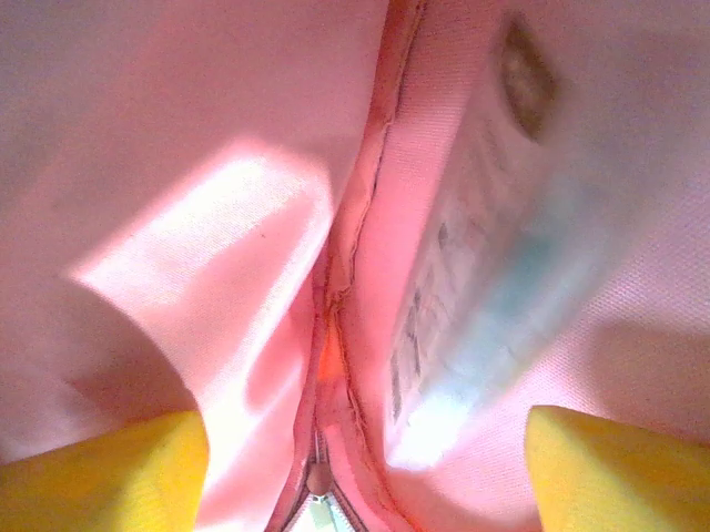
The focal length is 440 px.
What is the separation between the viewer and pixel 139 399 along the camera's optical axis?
86mm

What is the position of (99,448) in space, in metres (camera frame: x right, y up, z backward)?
(-0.043, -0.030, -0.074)

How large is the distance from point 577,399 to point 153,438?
0.083 metres

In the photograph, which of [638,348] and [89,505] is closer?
[89,505]

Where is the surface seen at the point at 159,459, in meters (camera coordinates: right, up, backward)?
(-0.033, -0.032, -0.074)

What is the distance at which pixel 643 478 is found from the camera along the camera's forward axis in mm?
62

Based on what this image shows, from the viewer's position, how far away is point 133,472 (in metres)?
0.067

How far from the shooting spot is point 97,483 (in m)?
0.063

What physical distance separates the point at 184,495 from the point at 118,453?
0.019 meters

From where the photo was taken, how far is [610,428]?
0.076 meters

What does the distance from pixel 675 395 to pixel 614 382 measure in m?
0.010

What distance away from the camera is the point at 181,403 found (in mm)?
89

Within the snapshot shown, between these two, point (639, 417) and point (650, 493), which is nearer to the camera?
point (650, 493)

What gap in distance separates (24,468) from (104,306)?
2.7 cm

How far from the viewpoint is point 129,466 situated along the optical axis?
0.222ft

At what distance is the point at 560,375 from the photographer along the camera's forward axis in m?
0.093

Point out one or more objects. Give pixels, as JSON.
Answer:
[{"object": "blurred pale label", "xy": [466, 276]}]
